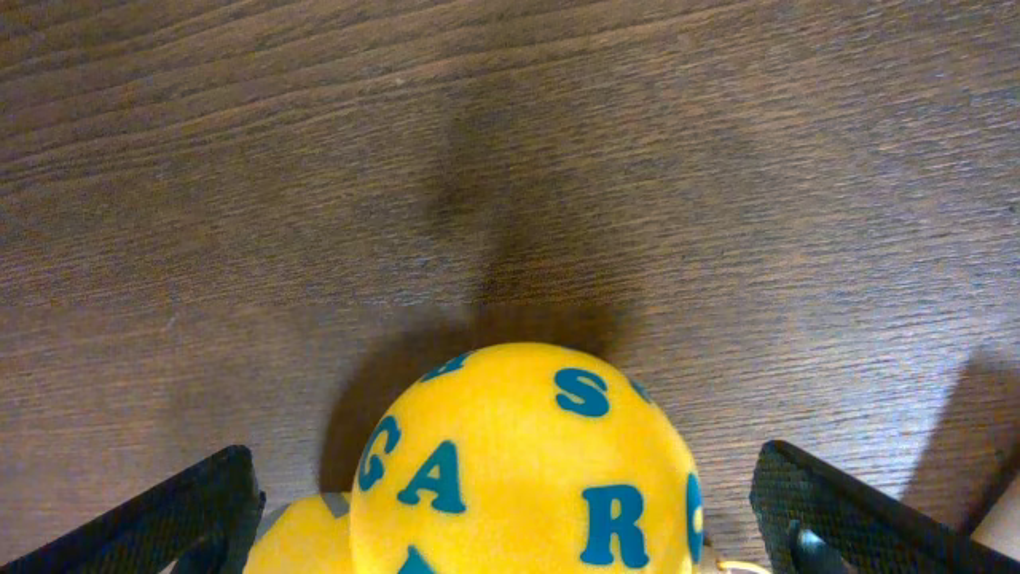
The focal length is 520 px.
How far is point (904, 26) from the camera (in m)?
0.102
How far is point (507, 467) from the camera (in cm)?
7.8
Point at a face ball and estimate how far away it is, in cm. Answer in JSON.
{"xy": [529, 475], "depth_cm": 7.7}
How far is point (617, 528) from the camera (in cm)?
7.6
